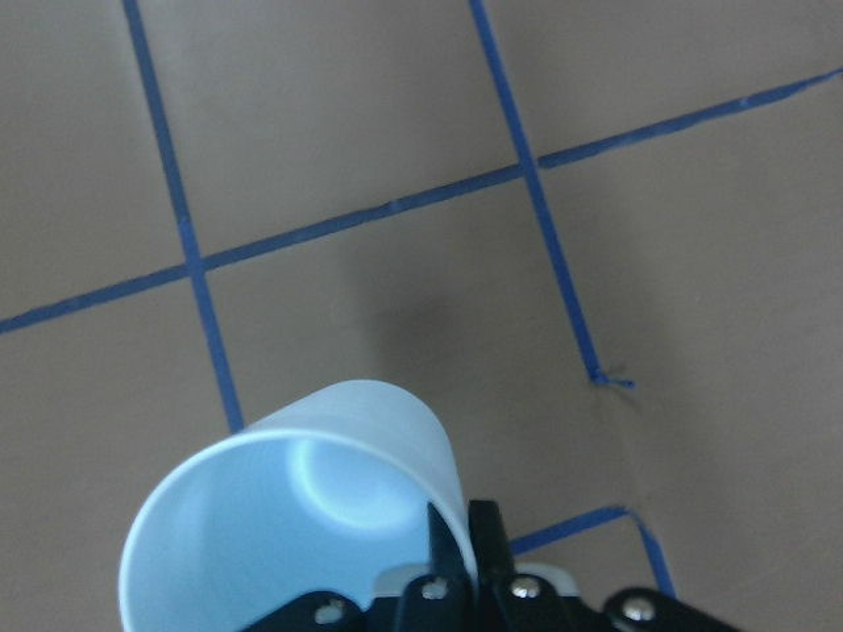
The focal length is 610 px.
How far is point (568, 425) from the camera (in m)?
0.413
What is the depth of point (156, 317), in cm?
40.9
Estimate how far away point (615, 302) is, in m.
0.425
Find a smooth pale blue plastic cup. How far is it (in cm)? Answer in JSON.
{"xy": [308, 500], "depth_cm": 20.2}
